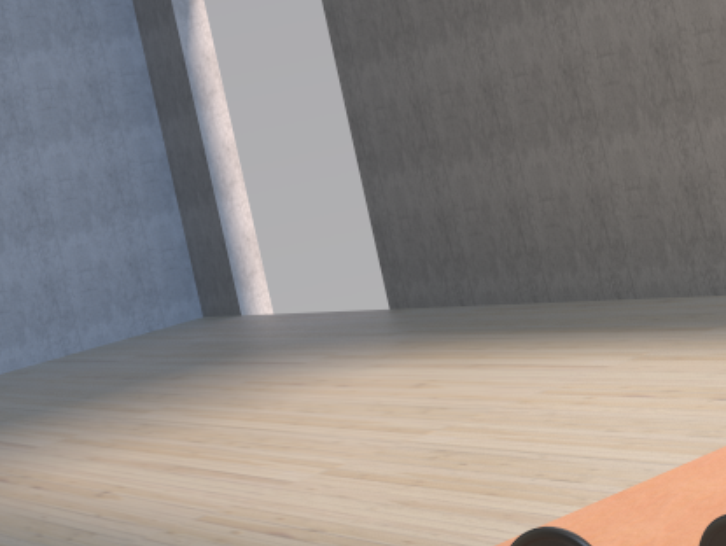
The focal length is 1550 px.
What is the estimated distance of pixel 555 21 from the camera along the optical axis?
579cm

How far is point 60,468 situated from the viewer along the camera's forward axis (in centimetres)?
495

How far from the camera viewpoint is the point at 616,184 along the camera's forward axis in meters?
5.73

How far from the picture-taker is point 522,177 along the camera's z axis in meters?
6.17

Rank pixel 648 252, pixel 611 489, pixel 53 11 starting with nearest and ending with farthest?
pixel 611 489, pixel 648 252, pixel 53 11

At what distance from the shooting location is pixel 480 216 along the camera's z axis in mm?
6454

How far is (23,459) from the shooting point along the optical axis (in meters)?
5.28

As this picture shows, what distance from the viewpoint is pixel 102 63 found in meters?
8.50

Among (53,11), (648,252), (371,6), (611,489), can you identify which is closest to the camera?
(611,489)

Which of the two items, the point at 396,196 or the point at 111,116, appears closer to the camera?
the point at 396,196

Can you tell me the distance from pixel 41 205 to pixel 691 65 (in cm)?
415

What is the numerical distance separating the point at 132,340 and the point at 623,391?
4602 millimetres

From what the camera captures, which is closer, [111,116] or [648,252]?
[648,252]

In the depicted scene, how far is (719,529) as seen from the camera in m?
2.31

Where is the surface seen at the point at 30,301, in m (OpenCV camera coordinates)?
(-1.75, 0.15, 8.23)

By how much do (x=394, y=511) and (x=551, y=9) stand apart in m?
2.86

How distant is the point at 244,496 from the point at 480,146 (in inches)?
108

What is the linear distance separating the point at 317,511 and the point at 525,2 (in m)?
2.88

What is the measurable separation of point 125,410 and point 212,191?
2.64 m

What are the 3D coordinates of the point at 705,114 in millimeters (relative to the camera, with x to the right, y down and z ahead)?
(1177, -543, 5277)

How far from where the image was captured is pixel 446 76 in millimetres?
6415

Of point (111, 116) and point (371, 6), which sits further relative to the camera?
point (111, 116)

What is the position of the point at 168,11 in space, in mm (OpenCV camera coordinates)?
(-1043, -1406, 8286)
